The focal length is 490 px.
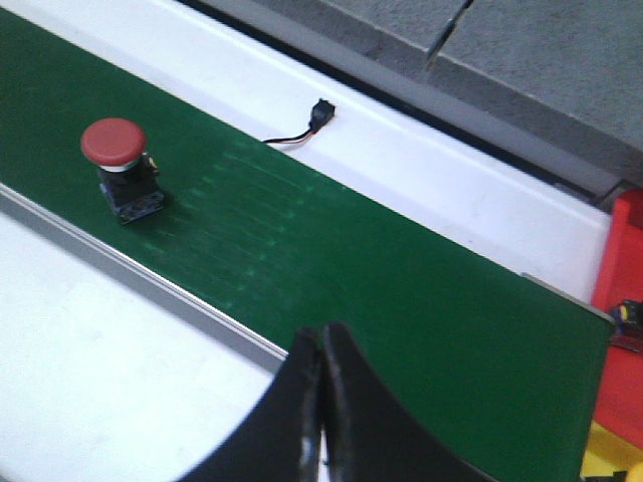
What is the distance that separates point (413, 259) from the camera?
38.3 cm

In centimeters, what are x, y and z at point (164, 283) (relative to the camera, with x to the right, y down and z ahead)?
(-11.1, 3.9, 35.7)

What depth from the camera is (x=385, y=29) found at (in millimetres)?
479

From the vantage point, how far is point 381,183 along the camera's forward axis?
0.502 metres

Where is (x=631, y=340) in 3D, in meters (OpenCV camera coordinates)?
(0.266, 0.095, 0.424)

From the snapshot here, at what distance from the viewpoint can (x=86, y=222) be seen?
36.7 cm

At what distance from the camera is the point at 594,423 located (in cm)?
37.8

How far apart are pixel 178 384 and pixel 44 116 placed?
0.244 m

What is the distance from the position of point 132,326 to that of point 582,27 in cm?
52.9

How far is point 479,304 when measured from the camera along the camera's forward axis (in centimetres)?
37.1

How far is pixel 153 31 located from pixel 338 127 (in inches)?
9.62

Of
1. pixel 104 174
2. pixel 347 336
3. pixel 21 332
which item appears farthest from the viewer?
pixel 21 332

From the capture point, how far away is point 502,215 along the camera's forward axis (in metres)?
0.500

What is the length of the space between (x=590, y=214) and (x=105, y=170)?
1.506 ft

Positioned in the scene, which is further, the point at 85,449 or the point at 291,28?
the point at 291,28

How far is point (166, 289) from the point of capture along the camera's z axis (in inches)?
14.30

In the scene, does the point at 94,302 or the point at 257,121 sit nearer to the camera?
the point at 94,302

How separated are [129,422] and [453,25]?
46.0 centimetres

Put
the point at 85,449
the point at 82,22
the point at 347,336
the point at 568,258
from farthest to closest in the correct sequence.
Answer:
the point at 82,22 → the point at 568,258 → the point at 85,449 → the point at 347,336

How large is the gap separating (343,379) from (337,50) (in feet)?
1.668

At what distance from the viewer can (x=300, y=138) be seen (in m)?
0.512

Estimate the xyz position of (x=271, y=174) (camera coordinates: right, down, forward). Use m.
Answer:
(-0.038, -0.045, 0.408)

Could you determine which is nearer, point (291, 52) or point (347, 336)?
point (347, 336)
